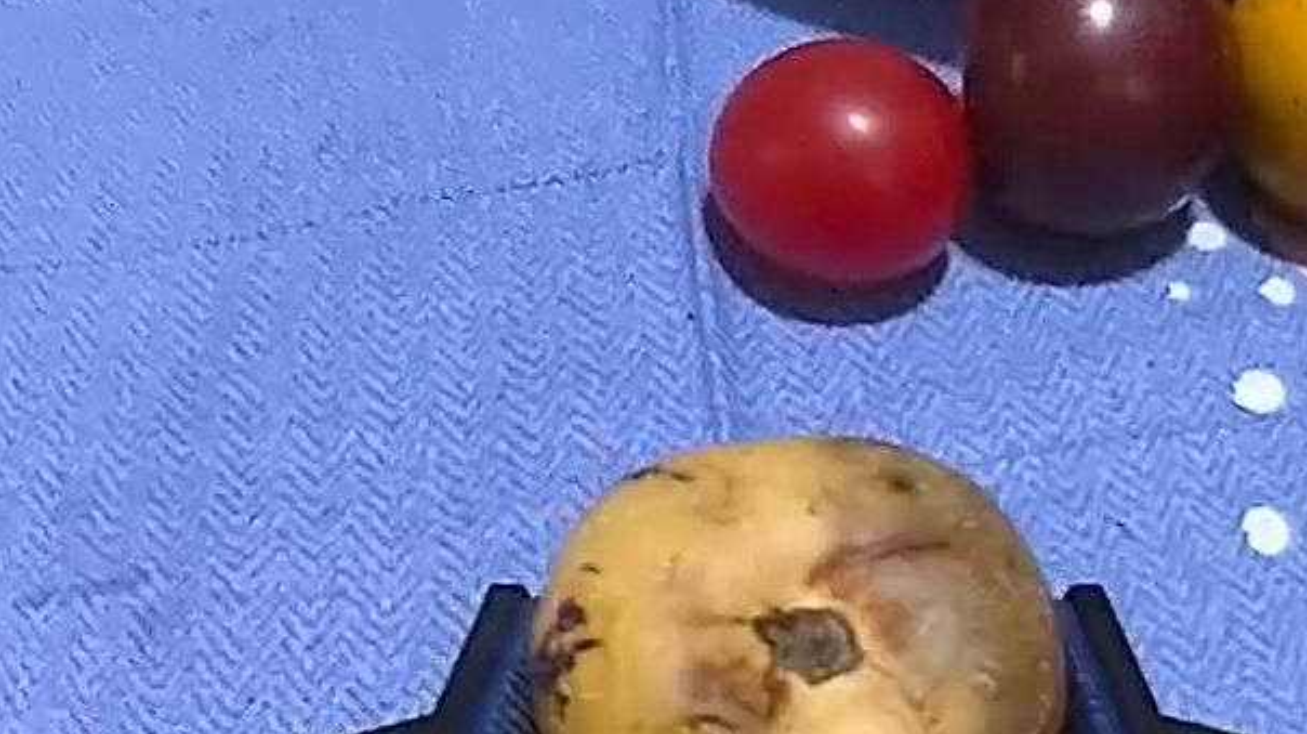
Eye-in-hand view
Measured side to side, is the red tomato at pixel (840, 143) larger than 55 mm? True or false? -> False.
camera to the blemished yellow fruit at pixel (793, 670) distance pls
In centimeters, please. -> 9.8
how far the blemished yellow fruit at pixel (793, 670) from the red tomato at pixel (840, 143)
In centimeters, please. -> 7.1
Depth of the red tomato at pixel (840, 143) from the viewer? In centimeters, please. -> 15.3
